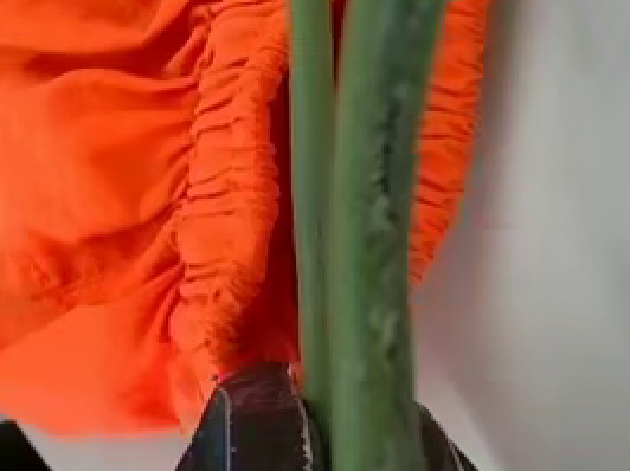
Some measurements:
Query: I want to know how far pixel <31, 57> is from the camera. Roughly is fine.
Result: 154 mm
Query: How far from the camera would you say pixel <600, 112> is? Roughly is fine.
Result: 123 mm
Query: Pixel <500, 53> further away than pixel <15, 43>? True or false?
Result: false
